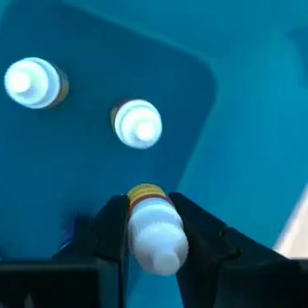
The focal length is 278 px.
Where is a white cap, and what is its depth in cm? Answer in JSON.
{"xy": [157, 233], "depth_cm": 7.3}
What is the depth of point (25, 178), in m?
0.134
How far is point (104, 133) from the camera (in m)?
0.131
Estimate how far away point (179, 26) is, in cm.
12.3
